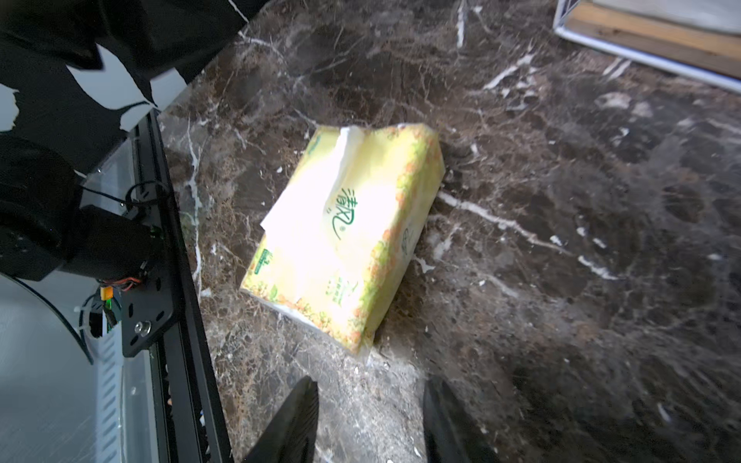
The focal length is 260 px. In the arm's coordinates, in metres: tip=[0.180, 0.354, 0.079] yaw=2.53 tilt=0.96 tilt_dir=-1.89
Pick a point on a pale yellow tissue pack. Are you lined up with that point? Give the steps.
Pale yellow tissue pack: at (343, 224)
Where the gripper would land if it went straight down: (412, 380)
Gap right in the image ≈ -0.018 m
Gap up in the image ≈ 0.071 m
Image right, in the arm's axes = (cos(yaw), sin(yaw)) = (cos(2.53), sin(2.53)) = (-0.819, 0.574)
Image up, in the arm's axes = (-sin(yaw), cos(yaw)) = (-0.574, -0.819)
Move = gap right × image right + gap up × image up = -0.018 × (-0.819, 0.574) + 0.071 × (-0.574, -0.819) = (-0.026, -0.068) m
Goal = tip + move = (0.180, 0.354) + (-0.026, -0.068) = (0.154, 0.286) m
Distance to move = √((-0.026)² + (-0.068)²) = 0.073 m
Lined up (within 0.02 m)? 0.073 ≥ 0.02, so no
